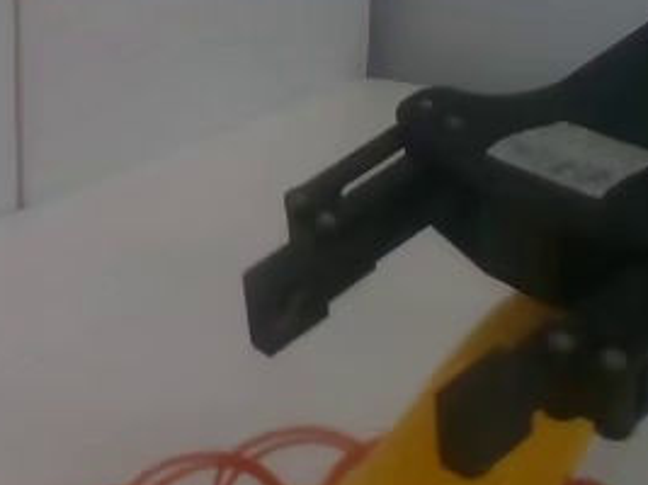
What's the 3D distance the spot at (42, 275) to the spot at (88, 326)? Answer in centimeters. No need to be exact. 6 centimeters
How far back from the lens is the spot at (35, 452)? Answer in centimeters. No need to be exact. 48 centimeters
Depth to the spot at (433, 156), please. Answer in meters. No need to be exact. 0.34 meters
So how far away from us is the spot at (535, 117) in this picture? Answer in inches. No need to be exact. 13 inches
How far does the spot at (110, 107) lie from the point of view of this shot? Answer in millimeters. 759 millimeters
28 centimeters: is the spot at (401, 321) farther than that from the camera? Yes
